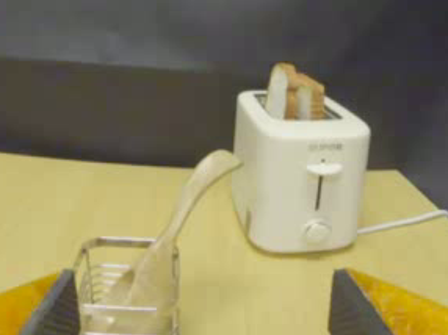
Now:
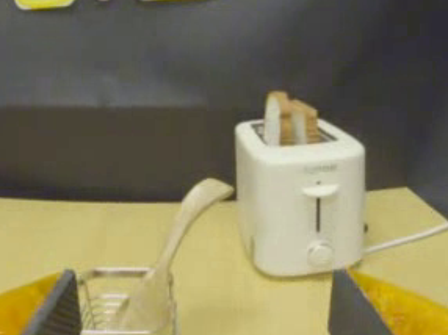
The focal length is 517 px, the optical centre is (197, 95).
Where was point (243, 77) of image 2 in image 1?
[249, 45]
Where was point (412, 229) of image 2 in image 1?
[403, 213]
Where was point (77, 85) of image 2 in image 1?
[78, 42]
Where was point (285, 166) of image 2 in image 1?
[291, 141]
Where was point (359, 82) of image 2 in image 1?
[364, 61]
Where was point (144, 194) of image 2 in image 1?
[139, 156]
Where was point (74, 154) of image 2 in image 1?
[68, 112]
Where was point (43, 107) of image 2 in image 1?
[40, 62]
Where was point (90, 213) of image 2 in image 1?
[80, 173]
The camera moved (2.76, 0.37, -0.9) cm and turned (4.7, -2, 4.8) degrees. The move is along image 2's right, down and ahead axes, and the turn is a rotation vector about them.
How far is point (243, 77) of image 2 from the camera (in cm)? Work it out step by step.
Match in image 1: (249, 45)
Lens distortion: too large to triangulate
Depth: about 70.7 cm
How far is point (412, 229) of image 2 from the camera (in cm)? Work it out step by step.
Match in image 1: (403, 213)
Lens distortion: too large to triangulate
Depth: about 58.9 cm
